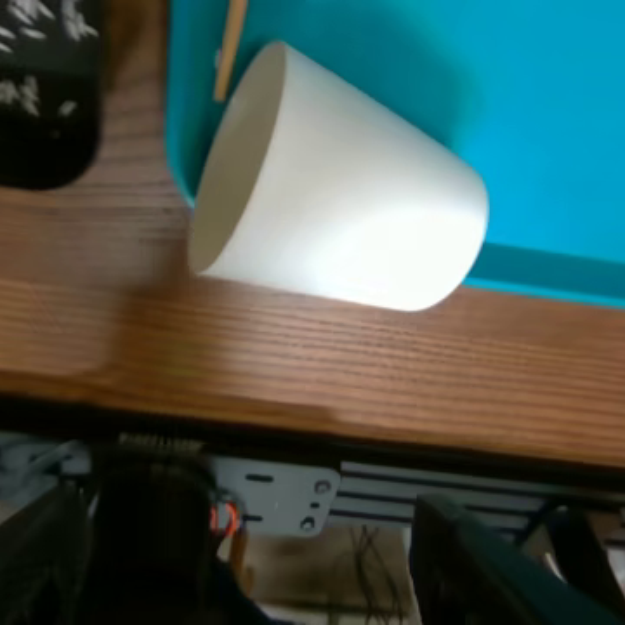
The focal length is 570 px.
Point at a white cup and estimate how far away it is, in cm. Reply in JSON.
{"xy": [344, 205], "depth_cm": 15.9}
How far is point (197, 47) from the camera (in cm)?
19.2
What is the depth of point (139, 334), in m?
0.287
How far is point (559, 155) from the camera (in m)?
0.218
